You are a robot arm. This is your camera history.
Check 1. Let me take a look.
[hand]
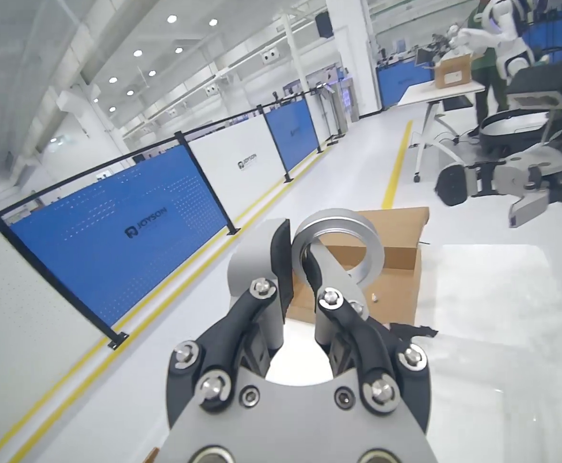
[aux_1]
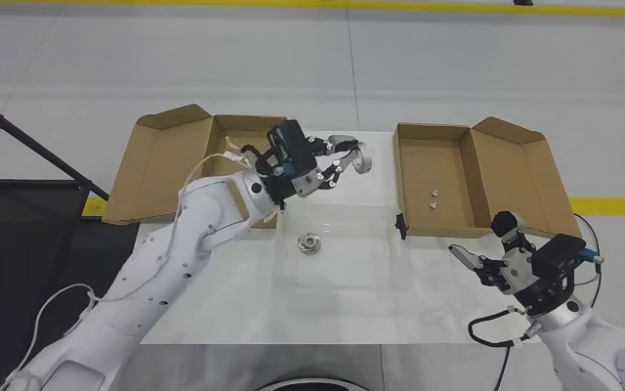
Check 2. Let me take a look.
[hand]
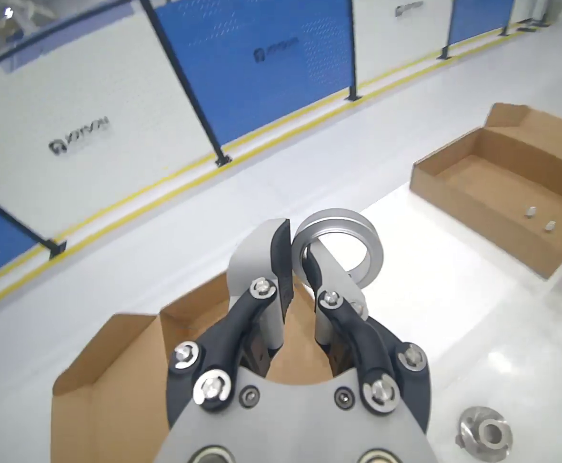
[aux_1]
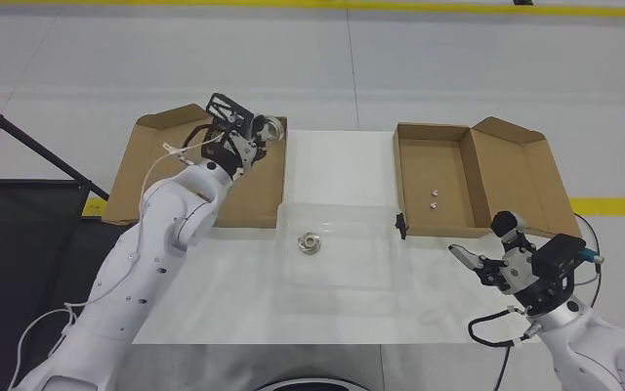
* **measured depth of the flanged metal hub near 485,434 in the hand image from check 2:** 0.7 ft
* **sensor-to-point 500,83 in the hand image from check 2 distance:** 6.0 ft
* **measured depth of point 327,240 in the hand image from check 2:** 1.5 ft
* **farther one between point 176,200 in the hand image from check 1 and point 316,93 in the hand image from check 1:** Point 316,93 in the hand image from check 1
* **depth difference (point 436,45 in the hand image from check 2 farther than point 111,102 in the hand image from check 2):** 2.9 ft
